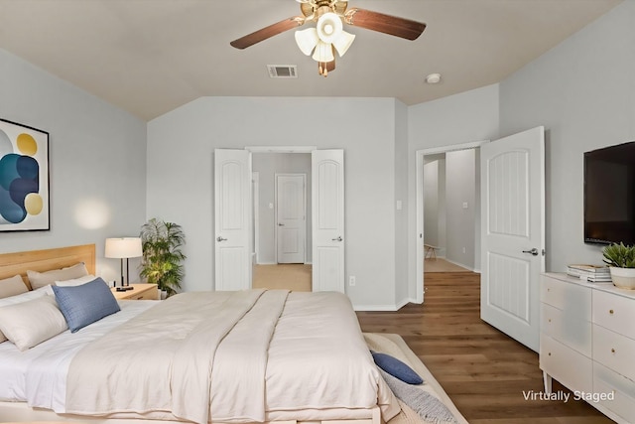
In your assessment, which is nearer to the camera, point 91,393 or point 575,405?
point 91,393

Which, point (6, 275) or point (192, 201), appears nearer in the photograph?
point (6, 275)

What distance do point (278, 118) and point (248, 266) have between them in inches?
78.4

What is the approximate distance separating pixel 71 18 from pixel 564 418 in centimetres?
428

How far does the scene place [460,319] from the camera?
4.13 m

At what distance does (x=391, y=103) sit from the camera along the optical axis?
4551mm

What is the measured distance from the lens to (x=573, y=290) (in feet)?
7.39

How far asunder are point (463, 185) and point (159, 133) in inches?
251

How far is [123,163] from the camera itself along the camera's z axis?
13.3 ft

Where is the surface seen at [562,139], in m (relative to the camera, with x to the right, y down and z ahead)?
(2.17, -0.64, 3.06)

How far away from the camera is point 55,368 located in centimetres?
176

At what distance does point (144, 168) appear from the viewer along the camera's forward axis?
14.9 feet

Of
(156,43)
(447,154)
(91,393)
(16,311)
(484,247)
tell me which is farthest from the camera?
(447,154)

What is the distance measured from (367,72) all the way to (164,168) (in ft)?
9.45

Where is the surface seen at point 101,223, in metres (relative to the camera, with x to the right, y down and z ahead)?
(-2.30, 0.13, 3.67)

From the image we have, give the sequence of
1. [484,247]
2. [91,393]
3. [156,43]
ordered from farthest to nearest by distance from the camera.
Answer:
[484,247], [156,43], [91,393]

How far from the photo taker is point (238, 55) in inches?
133

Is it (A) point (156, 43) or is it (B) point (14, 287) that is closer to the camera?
(B) point (14, 287)

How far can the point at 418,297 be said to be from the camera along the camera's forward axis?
4.80m

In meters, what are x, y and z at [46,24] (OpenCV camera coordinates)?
(-1.92, -1.33, 2.44)

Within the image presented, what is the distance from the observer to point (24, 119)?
8.90 ft

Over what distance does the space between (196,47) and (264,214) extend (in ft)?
17.3

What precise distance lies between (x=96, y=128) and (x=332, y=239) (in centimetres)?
294
